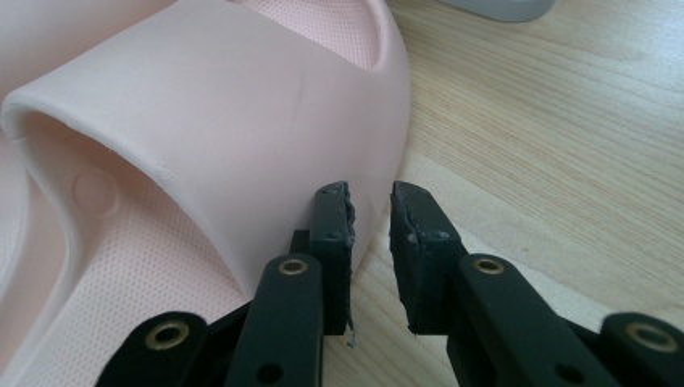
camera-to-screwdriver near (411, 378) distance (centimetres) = No screwdriver in this image.
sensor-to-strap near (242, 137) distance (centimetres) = 9
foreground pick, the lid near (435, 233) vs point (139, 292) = Not in frame.
